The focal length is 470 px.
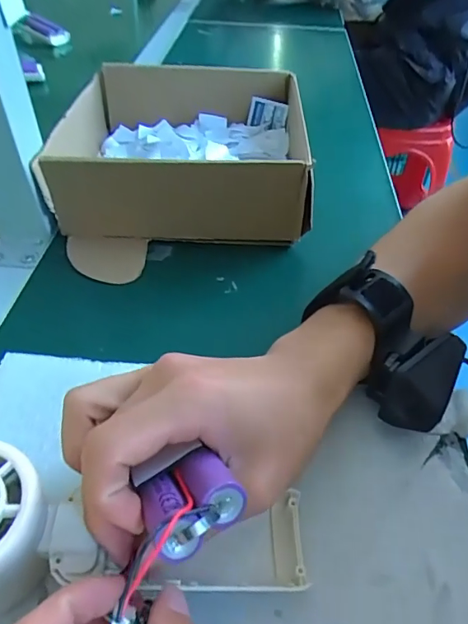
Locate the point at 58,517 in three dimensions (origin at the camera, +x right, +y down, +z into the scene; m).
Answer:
(-0.073, 0.085, 0.195)

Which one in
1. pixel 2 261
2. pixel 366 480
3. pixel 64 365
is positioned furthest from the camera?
pixel 2 261

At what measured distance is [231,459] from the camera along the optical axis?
0.626 feet

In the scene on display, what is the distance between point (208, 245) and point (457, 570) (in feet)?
0.907

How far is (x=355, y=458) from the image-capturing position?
0.252 meters

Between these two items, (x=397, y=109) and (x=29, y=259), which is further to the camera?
(x=397, y=109)

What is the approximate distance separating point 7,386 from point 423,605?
239 mm

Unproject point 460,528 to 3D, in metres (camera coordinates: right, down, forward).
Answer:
(0.106, 0.102, 0.221)

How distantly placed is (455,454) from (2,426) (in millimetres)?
247

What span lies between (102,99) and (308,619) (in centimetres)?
48.6

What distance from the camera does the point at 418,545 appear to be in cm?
21.5

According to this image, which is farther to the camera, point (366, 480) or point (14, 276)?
point (14, 276)

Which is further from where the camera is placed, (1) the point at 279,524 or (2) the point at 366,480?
(2) the point at 366,480

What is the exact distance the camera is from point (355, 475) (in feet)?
0.797

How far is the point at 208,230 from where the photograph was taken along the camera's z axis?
15.02 inches

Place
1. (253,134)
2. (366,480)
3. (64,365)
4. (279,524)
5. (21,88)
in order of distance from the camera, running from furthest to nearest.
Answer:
(253,134) > (21,88) > (64,365) > (366,480) > (279,524)

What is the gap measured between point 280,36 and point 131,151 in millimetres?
585

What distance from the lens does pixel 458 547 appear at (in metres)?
0.215

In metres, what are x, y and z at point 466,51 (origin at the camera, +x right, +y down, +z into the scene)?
(0.549, -0.615, 1.110)

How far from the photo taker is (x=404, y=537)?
0.217 m

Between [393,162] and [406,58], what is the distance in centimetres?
60.3

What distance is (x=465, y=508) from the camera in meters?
0.229

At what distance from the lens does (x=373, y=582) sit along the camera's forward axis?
207 mm
